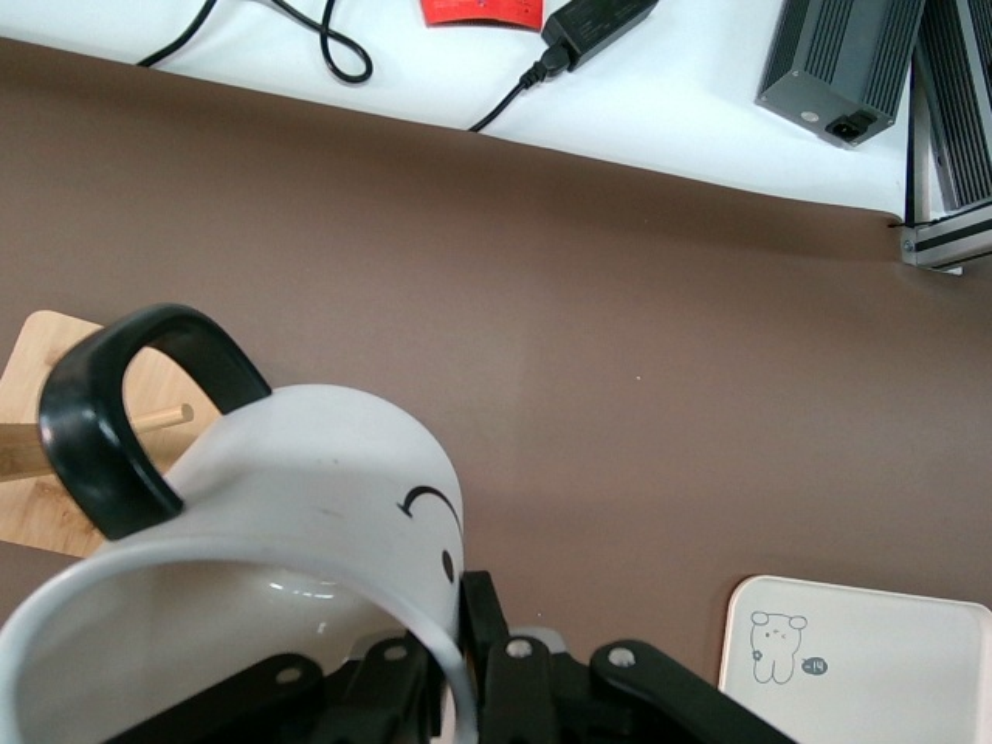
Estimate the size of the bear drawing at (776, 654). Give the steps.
Real span ≈ 5.8 cm
Endpoints: (775, 679), (780, 614)
Span in pixels = √((780 - 775)² + (679 - 614)²) = 65 px
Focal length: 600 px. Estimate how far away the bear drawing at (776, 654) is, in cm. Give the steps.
Depth = focal length · real span / span in pixels = 600 · 5.8 / 65 = 53.5 cm
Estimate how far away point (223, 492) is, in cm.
11.3
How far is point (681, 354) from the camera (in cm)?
55.1
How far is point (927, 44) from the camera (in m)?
0.64
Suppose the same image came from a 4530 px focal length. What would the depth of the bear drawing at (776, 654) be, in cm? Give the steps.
Depth = focal length · real span / span in pixels = 4530 · 5.8 / 65 = 404.2 cm
